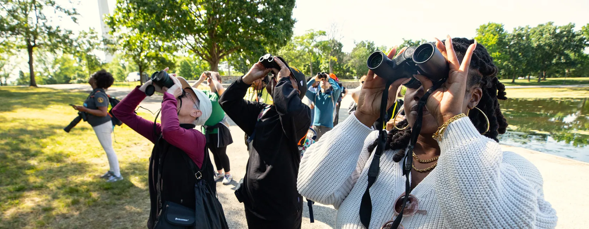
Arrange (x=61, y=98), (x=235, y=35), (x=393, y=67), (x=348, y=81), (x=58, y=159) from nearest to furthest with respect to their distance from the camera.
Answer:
(x=393, y=67) → (x=58, y=159) → (x=235, y=35) → (x=61, y=98) → (x=348, y=81)

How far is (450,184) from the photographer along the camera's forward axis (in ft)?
3.28

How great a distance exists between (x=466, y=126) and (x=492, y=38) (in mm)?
47970

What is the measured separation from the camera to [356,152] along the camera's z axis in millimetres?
1357

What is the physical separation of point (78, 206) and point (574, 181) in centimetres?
796

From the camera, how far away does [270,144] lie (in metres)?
2.36

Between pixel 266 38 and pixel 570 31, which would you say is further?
pixel 570 31

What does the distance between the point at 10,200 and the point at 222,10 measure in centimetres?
1034

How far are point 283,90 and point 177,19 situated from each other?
12466mm

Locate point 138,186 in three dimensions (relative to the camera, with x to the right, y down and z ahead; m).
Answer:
(-2.68, 1.24, 4.69)

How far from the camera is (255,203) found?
7.75ft

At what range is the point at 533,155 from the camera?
619 cm

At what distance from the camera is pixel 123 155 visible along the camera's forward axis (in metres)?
6.37

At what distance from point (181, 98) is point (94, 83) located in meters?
3.09

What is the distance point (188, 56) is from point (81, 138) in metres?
9.55

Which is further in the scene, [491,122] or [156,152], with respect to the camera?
[156,152]

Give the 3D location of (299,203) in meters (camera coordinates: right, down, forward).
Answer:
(0.05, 0.81, 2.50)

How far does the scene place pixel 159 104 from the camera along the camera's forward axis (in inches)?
595

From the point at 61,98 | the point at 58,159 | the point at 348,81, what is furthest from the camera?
the point at 348,81

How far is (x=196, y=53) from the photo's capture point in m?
14.7

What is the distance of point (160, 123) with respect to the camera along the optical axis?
9.52ft

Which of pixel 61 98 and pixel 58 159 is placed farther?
pixel 61 98

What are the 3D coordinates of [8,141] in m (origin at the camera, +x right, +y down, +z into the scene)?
(-7.00, 0.65, 6.71)
